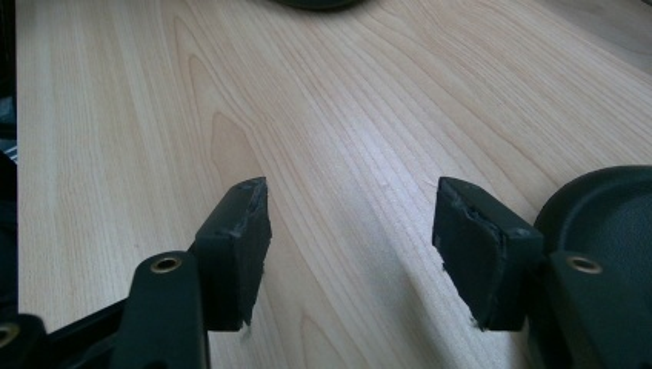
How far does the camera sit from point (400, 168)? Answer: About 16.6 centimetres.
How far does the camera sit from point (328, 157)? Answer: About 17.5 centimetres.
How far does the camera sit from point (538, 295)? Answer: About 6.8 centimetres.
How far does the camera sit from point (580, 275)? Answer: About 6.2 centimetres.
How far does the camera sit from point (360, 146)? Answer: About 17.5 centimetres.
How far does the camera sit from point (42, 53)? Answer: About 25.7 centimetres.
